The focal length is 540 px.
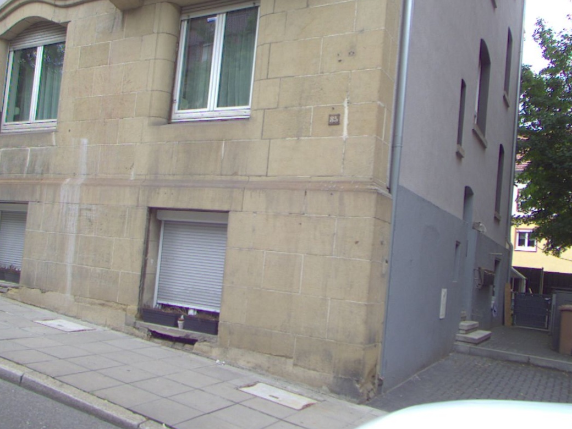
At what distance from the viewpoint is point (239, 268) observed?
6.91m

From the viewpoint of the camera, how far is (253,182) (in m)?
7.02

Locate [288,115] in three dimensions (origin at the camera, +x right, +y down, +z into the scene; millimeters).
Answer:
(24, -1203, 6952)

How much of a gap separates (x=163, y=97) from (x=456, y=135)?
5.22m

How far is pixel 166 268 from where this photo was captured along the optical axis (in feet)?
25.9

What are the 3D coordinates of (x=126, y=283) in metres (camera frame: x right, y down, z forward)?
(-2.32, 0.97, 7.78)

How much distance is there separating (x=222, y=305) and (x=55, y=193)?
3.59m

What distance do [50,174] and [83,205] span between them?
3.58 ft

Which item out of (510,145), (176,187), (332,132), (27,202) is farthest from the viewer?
(510,145)

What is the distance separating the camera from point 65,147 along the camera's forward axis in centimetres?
889

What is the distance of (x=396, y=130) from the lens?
6.78 m

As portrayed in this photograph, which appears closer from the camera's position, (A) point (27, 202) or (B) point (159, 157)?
(B) point (159, 157)

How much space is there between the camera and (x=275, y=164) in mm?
6935

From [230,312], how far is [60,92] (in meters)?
4.94

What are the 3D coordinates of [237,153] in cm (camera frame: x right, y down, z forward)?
(-65, -78, 723)

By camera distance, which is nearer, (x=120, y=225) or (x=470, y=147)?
(x=120, y=225)

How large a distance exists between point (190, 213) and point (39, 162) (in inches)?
130

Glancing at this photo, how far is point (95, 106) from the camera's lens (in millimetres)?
8631

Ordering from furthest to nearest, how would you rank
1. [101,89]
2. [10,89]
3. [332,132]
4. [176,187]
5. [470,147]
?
[470,147]
[10,89]
[101,89]
[176,187]
[332,132]

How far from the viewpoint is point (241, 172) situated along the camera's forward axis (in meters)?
7.19

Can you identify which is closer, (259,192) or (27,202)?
(259,192)

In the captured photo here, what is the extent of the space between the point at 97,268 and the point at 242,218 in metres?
2.67

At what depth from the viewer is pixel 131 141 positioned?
818 centimetres
